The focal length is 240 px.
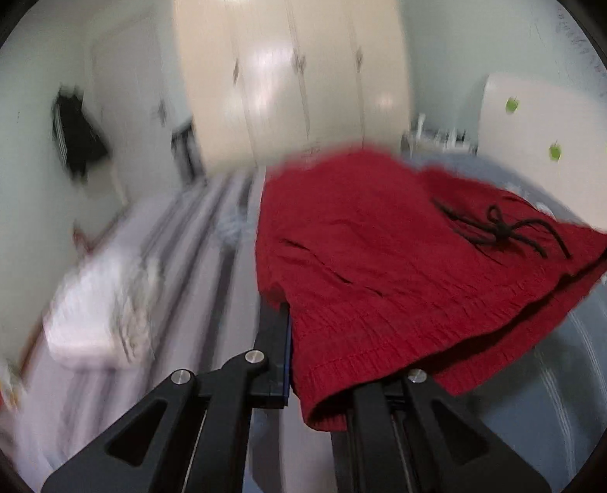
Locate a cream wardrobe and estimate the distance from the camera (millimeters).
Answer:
(296, 77), 1266 millimeters

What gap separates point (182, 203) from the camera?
854 millimetres

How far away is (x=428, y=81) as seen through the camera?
1.550m

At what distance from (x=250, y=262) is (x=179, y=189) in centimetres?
78.2

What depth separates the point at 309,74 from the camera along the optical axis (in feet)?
4.124

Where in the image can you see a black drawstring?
[502, 228]

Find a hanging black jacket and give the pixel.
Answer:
(76, 143)

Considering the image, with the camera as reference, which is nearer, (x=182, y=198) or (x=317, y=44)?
(x=182, y=198)

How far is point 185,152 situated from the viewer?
1.631 meters

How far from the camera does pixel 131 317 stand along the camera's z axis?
367 millimetres

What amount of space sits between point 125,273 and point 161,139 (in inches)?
86.62

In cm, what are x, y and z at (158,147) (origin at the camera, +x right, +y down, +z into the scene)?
(-151.3, -103.8, 197.9)

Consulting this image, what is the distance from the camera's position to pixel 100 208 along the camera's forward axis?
1758 mm

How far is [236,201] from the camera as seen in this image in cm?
77.6

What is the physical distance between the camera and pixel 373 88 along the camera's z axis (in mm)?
1305

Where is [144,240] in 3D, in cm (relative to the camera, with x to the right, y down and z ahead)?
(-52.3, -1.9, 65.4)

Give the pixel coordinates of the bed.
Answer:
(536, 380)

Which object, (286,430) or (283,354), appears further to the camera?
(286,430)

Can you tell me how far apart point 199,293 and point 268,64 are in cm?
149.1

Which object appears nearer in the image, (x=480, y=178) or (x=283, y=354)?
(x=283, y=354)

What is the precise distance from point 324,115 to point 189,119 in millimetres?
1354
